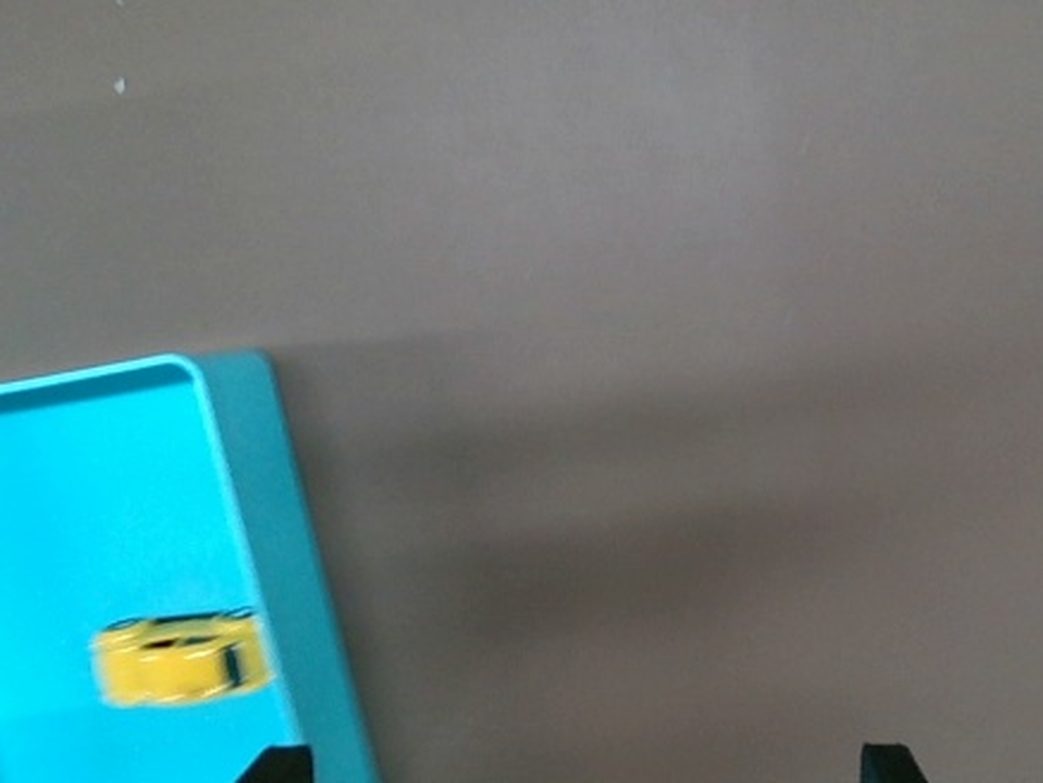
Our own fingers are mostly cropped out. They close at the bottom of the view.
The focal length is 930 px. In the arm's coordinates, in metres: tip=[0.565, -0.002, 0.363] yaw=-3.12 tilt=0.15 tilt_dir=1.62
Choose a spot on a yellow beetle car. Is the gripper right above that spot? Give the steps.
Yellow beetle car: at (168, 662)
Going straight down, the gripper lands at: (627, 375)
Gap right in the picture ≈ -0.247 m
Gap up in the picture ≈ -0.141 m
Picture right, in the arm's axes = (cos(yaw), sin(yaw)) = (cos(-3.12), sin(-3.12)) = (-1.000, -0.022)
Picture up, in the arm's axes = (-sin(yaw), cos(yaw)) = (0.022, -1.000)
Move = gap right × picture right + gap up × picture up = -0.247 × (-1.000, -0.022) + (-0.141) × (0.022, -1.000) = (0.244, 0.146) m
Target = tip + move = (0.565, -0.002) + (0.244, 0.146) = (0.809, 0.144) m
Length of the move = √(0.244² + 0.146²) = 0.284 m
Lined up (within 0.02 m)? 0.284 ≥ 0.02, so no
